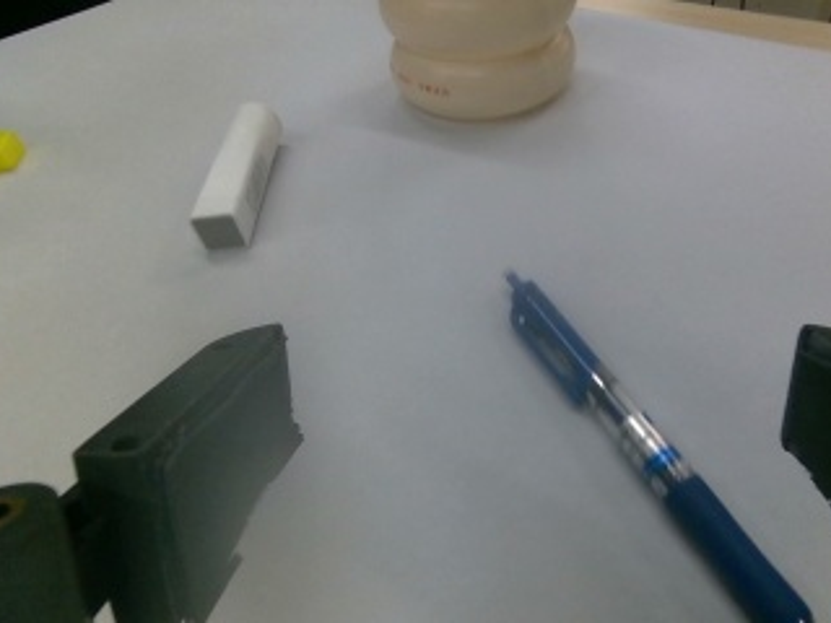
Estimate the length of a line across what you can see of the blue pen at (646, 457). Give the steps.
Actual span ≈ 1.2 cm
Edge pixels: (633, 469), (665, 442)
Apparent span = √((665 - 633)² + (469 - 442)²) = 42 px
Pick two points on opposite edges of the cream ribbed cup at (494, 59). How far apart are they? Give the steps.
Actual span ≈ 9.5 cm
Edge pixels: (390, 59), (572, 59)
Apparent span = 572 - 390 = 182 px
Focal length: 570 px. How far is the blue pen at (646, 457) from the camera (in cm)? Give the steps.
Distance from the camera = focal length × actual span / apparent span = 570 × 1.2 / 42 = 16.3 cm
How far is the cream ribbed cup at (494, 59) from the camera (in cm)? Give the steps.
Distance from the camera = focal length × actual span / apparent span = 570 × 9.5 / 182 = 29.8 cm
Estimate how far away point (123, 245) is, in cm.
24.9
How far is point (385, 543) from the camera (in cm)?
15.0
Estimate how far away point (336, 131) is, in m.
0.306
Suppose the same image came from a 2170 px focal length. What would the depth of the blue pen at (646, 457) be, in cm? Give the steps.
Distance from the camera = focal length × actual span / apparent span = 2170 × 1.2 / 42 = 62.0 cm
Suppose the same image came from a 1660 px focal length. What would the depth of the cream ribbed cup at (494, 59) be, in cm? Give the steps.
Distance from the camera = focal length × actual span / apparent span = 1660 × 9.5 / 182 = 86.6 cm
